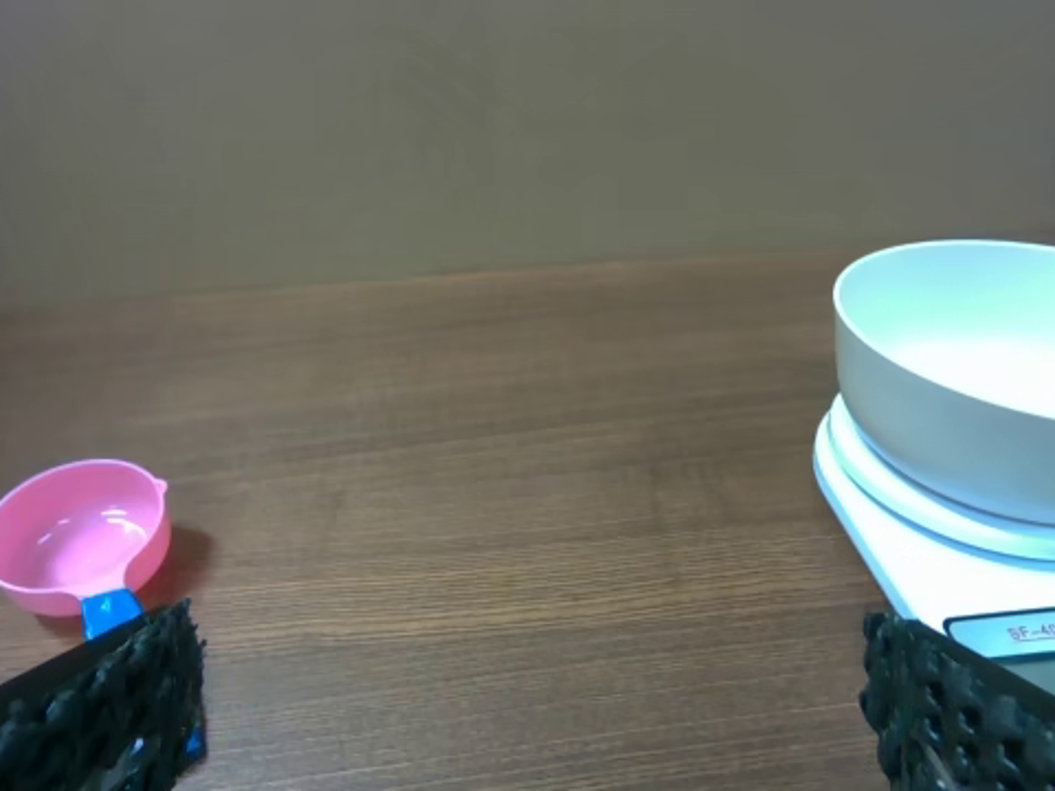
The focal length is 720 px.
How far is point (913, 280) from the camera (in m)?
0.359
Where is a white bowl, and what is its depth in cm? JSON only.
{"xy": [1042, 363], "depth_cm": 35.5}
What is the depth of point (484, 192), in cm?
58.4
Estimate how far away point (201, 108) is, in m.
0.534
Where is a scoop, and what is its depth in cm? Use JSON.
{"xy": [75, 530], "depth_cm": 34.0}
